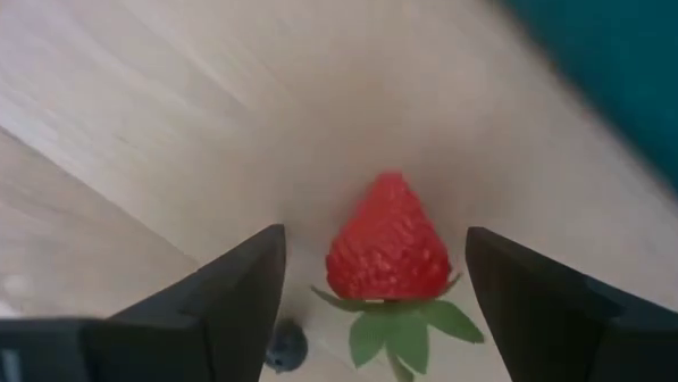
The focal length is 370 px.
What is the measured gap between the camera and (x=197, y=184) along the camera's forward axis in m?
0.103

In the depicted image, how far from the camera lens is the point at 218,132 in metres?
0.100

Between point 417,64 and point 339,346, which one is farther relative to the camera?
point 339,346

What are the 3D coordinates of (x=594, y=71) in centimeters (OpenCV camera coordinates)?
(6.9, -3.2, 9.6)

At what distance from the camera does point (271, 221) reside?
0.347ft

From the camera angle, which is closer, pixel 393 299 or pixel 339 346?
pixel 393 299

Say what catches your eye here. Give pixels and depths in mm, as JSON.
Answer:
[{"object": "red strawberry", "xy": [390, 255], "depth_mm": 94}]

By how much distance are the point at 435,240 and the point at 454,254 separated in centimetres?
1.7

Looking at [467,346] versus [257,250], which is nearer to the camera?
[257,250]

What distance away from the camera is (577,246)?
0.109 metres

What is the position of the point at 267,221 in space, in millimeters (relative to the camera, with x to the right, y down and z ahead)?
(-20, 9, 106)

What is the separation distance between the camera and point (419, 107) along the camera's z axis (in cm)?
9.8

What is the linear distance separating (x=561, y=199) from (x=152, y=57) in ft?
0.390

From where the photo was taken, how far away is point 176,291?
0.215 feet

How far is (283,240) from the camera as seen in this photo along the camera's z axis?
0.324 feet

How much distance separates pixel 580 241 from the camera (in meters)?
0.108
